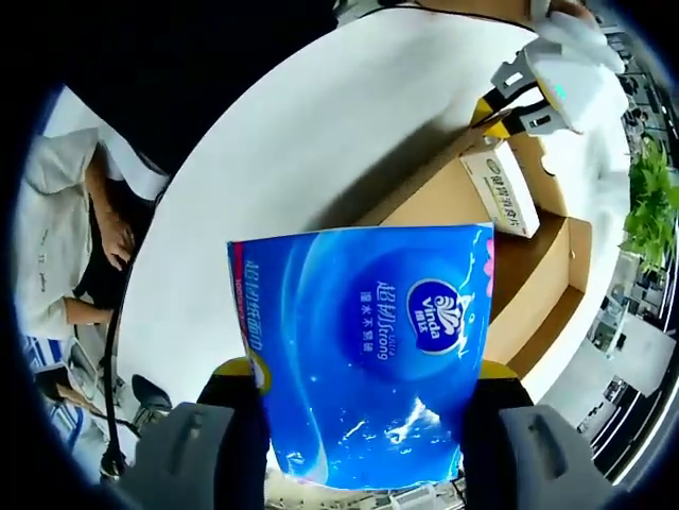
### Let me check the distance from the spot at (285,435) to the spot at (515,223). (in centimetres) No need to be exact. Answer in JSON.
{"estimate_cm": 29}

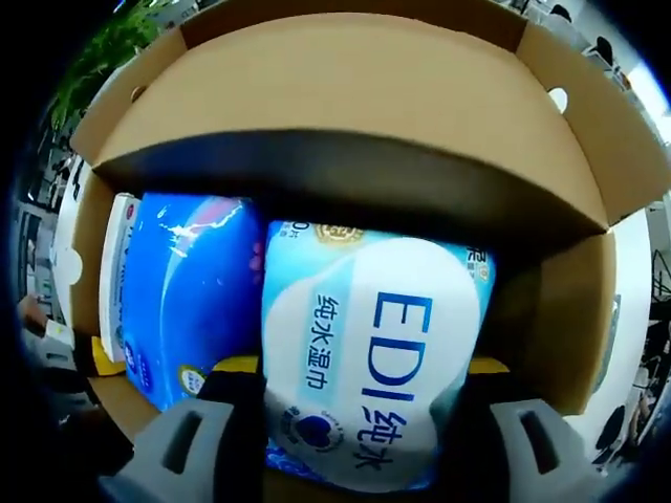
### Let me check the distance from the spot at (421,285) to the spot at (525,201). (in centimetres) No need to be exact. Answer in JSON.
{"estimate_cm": 4}

